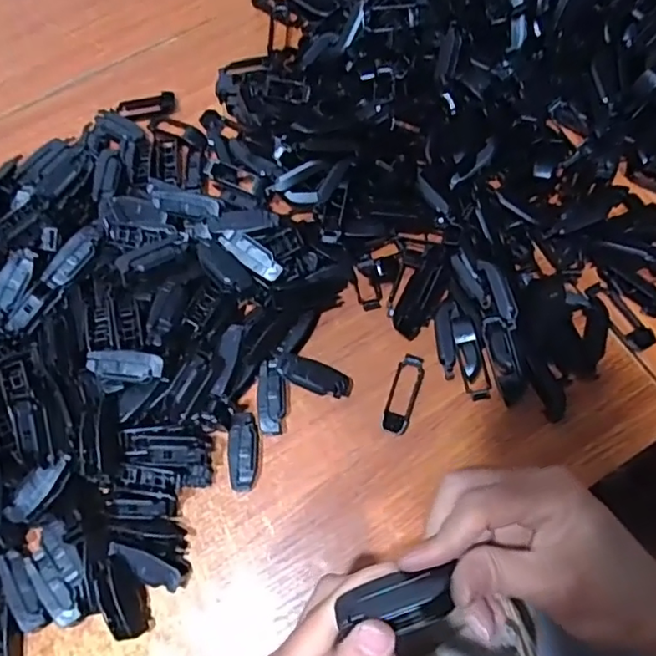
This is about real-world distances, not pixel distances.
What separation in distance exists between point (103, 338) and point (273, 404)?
0.12 m

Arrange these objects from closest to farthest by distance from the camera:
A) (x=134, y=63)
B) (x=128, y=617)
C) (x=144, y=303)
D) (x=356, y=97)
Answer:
1. (x=128, y=617)
2. (x=144, y=303)
3. (x=356, y=97)
4. (x=134, y=63)

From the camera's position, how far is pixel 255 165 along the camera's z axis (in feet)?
1.47

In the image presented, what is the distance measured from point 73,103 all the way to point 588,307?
18.08 inches

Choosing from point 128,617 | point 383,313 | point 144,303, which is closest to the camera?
point 128,617

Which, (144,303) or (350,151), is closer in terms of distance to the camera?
(144,303)

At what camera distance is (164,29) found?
529mm

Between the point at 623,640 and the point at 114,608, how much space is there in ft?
0.87

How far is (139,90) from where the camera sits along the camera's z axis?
506mm

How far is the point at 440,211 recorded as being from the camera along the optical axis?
0.42 m

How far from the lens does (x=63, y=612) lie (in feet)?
1.09

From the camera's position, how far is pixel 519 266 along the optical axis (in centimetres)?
40.6

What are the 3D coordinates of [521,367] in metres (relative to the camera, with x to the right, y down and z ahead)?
(0.128, 0.026, 0.375)

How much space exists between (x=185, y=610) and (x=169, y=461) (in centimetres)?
9.1

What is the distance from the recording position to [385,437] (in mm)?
377

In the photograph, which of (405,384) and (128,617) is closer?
(128,617)

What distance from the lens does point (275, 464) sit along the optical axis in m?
0.38

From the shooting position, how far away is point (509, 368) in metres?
0.37

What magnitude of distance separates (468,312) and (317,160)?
0.520 ft

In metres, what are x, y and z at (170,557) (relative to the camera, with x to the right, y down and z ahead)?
(-0.097, 0.141, 0.346)

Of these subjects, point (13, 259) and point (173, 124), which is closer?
point (13, 259)

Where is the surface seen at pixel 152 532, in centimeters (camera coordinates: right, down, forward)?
(-10.8, 12.6, 34.8)

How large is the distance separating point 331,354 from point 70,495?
0.19 m
